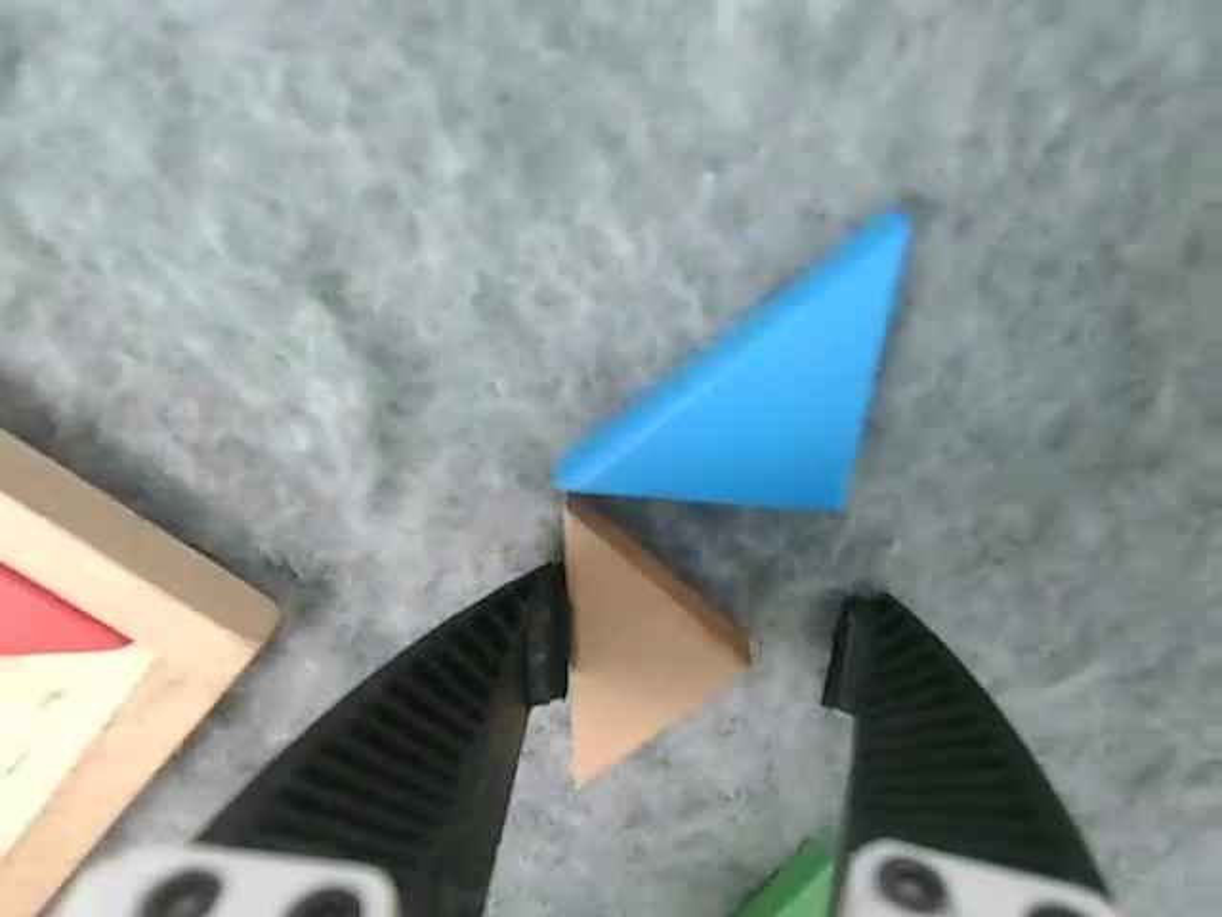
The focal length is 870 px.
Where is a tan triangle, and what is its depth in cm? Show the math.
Position in the image: (640, 658)
Endpoints: (569, 642), (746, 635)
Span in pixels = sqrt((746 - 569)**2 + (642 - 635)**2) = 177 px
Actual span ~ 2.5 cm
Distance from the camera = focal length * actual span / span in pixels = 870 * 2.5 / 177 = 12.3 cm
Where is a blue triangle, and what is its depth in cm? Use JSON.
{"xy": [755, 402], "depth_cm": 9.6}
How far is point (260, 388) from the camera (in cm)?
10.8
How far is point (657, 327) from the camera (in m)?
0.102
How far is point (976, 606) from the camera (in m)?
0.119
